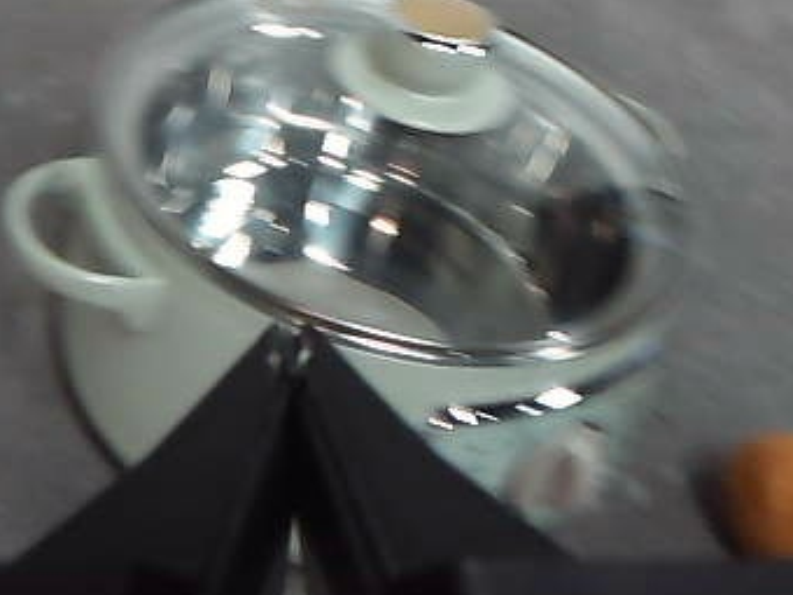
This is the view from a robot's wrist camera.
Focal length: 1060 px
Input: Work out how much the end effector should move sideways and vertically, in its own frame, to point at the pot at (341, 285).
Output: 2.6 cm to the right, then 17.9 cm down.
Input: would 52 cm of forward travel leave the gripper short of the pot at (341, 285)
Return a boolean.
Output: False
